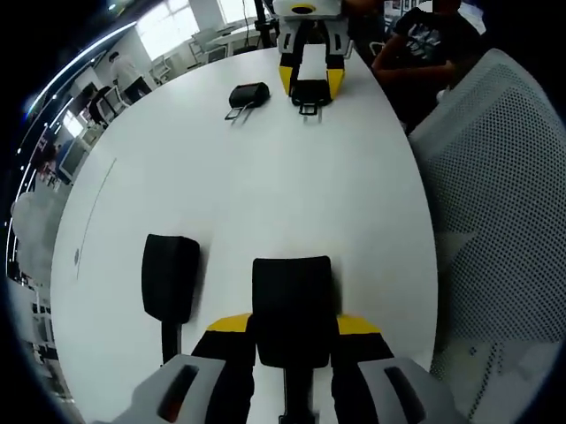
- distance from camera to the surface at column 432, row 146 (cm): 15
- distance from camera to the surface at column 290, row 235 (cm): 14
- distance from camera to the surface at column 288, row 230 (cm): 14
